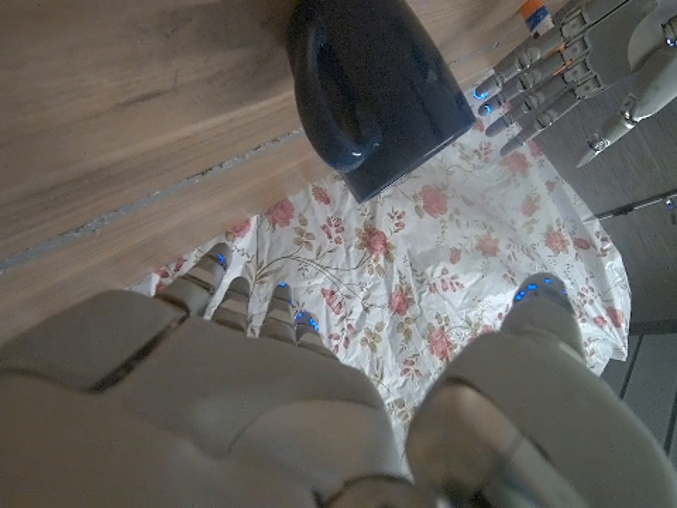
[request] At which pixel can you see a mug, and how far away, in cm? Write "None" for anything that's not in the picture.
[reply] [375, 78], 16 centimetres
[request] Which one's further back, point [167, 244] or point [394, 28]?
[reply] point [167, 244]
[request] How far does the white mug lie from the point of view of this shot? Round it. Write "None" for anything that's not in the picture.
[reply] None
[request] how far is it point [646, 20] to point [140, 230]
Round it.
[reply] 53 centimetres
